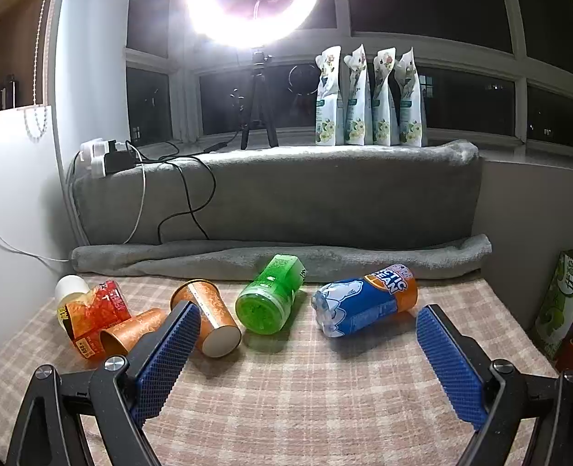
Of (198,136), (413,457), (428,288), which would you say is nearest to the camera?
(413,457)

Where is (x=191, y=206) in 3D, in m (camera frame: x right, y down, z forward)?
(-0.167, -0.046, 0.479)

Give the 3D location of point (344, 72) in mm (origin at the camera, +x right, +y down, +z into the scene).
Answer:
(120, -348, 537)

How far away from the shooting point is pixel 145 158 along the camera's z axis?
1.654 feet

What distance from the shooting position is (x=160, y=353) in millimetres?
81

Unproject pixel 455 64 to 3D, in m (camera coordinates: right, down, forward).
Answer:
(0.724, -0.736, 0.909)

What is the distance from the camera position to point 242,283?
0.457 m

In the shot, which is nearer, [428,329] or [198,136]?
[428,329]

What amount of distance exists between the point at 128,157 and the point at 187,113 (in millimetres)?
738

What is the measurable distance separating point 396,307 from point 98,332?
1.215 ft

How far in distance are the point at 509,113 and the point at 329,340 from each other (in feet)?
4.514

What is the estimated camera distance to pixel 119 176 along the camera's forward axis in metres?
0.481

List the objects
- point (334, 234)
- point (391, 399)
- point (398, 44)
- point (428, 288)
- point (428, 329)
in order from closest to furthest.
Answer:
point (428, 329), point (391, 399), point (428, 288), point (334, 234), point (398, 44)

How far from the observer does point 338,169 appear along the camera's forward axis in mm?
425

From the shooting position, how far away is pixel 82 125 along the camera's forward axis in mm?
549

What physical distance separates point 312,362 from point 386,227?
10.22 inches

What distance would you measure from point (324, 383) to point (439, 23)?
1381 mm

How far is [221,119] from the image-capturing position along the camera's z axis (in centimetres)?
119.0

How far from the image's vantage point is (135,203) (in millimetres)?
495

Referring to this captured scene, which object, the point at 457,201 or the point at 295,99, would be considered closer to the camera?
the point at 457,201

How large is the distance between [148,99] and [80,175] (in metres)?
0.587

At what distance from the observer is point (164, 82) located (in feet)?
3.313

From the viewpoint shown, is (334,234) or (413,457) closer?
(413,457)
